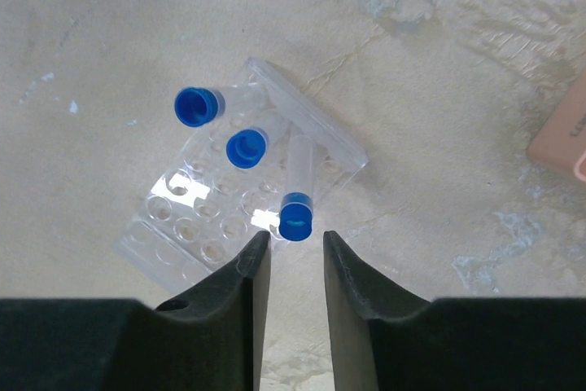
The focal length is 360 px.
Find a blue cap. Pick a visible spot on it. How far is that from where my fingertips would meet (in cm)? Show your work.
Where the fingertips would meet: pixel (296, 237), depth ≈ 15.0 cm
Blue cap: pixel (247, 144), depth ≈ 12.5 cm
Ahead = object depth - fingertip depth = 12.5 - 15.0 = -2.5 cm
Right of the fingertips ≈ -1.7 cm
Down from the fingertips ≈ -3.5 cm
Distance = sqrt(ahead^2 + right^2 + down^2) = sqrt((-2.5)^2 + (-1.7)^2 + (-3.5)^2) = 4.6 cm
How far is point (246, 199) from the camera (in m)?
0.222
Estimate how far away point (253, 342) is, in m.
0.091
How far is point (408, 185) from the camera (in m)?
0.210
